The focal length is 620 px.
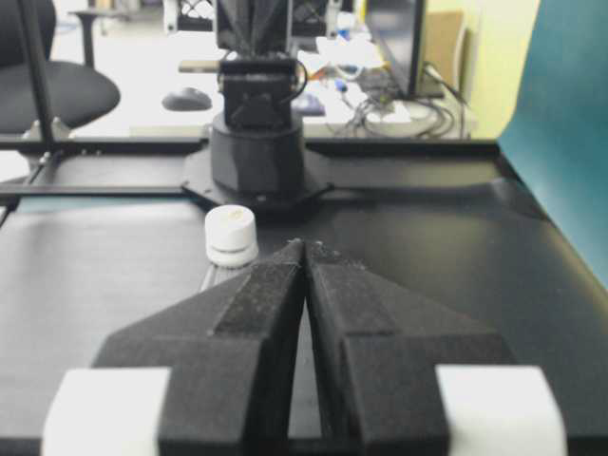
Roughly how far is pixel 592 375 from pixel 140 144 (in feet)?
2.153

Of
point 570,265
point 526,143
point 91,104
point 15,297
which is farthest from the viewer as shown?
point 91,104

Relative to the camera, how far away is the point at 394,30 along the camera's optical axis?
1.197 metres

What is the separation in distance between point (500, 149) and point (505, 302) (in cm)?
38.5

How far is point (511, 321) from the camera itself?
605mm

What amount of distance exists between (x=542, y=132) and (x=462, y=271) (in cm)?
24.1

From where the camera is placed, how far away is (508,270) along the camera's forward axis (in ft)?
2.229

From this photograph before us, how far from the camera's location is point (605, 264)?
66.0 cm

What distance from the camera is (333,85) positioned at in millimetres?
1294

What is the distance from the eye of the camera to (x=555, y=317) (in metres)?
0.611

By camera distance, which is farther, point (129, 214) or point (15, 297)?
point (129, 214)

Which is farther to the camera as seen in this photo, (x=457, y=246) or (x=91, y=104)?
(x=91, y=104)

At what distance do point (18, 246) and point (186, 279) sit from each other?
19.6cm

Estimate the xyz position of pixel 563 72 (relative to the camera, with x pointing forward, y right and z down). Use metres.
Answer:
(0.725, 0.310, -0.194)

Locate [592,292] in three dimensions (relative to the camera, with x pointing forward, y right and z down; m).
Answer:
(0.649, 0.307, 0.058)

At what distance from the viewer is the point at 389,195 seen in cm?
81.9

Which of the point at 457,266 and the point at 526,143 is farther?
the point at 526,143

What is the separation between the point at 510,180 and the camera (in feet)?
2.854

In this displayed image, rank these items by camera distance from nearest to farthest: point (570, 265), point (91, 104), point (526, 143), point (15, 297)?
point (15, 297), point (570, 265), point (526, 143), point (91, 104)

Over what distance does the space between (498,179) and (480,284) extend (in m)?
0.271

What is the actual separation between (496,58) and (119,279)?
5.434ft

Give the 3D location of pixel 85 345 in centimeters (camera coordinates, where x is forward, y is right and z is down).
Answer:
(54.9, -19.1, 9.6)

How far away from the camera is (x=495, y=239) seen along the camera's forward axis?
0.733m
